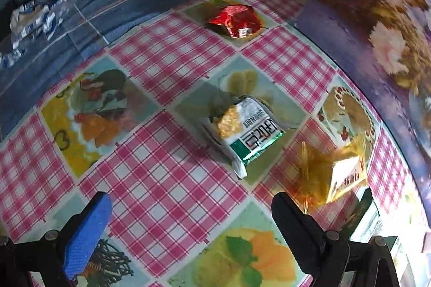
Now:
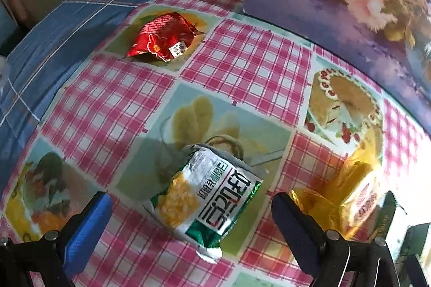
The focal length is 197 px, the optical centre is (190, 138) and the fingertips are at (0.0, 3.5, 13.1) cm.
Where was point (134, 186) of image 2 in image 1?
[189, 111]
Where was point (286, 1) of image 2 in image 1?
[329, 28]
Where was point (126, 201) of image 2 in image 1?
[180, 120]
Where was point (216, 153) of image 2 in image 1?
[259, 104]
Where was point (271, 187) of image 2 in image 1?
[286, 145]
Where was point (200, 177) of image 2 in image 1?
[247, 113]
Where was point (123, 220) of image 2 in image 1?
[172, 133]
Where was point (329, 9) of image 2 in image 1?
[358, 45]
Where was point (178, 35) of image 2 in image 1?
[248, 22]
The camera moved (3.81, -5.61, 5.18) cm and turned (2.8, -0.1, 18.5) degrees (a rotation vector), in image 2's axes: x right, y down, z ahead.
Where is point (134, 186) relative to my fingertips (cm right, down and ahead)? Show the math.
In image 1: (189, 111)
Lens distortion: small
Corrected for the turn = (189, 111) rotated by (-2.8, 0.1, -18.5) degrees = (182, 122)
Disparity in y = 122 − 186 = -64 px
Pixels from centre = 122 − 138 = -16 px
Depth = (focal length × move down − pixels from centre × move ahead) ÷ disparity = (197 × (-5.61) − (-16) × 5.18) ÷ (-64) = (-1105.17 − (-82.88)) ÷ (-64) = -1022.29 ÷ (-64) = 16.0 cm
Right of the camera ≈ -4.8 cm
Down from the camera ≈ 4.2 cm
Offset = (right, down, depth) − fingertips = (-4.8, 4.2, 16.0) − (0.0, 3.5, 13.1) = (-4.8, 0.7, 2.9) cm
Between the fingers? no
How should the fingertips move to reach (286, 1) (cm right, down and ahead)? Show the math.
In image 1: (329, 28)
Lens distortion: too large to triangulate
Estimated depth ≈ 18.1 cm
Right of the camera ≈ 12.1 cm
Down from the camera ≈ -17.2 cm
Offset = (right, down, depth) − fingertips = (12.1, -17.2, 18.1) − (0.0, 3.5, 13.1) = (12.1, -20.7, 5.0) cm
Between the fingers? no
